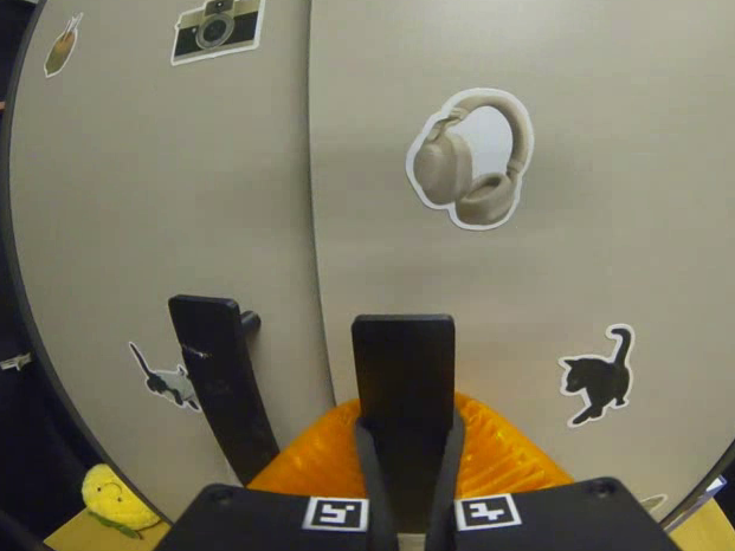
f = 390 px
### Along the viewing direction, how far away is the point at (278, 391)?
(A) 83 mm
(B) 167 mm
B

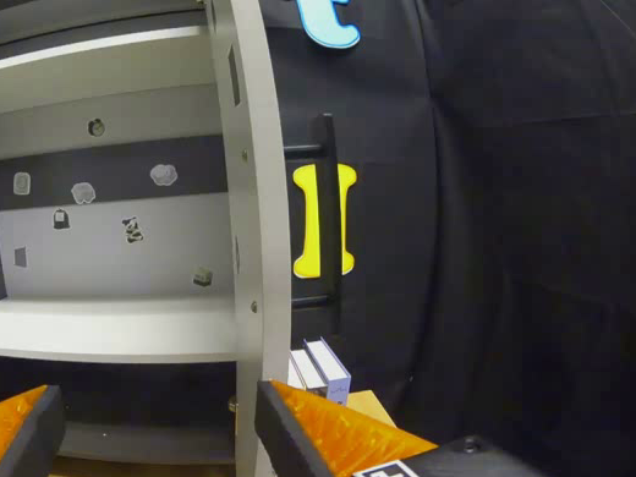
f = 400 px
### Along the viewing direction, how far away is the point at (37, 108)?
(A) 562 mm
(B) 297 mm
A

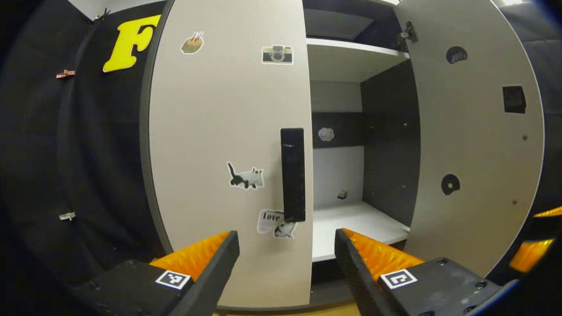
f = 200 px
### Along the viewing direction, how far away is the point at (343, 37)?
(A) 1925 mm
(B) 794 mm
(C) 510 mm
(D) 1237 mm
C

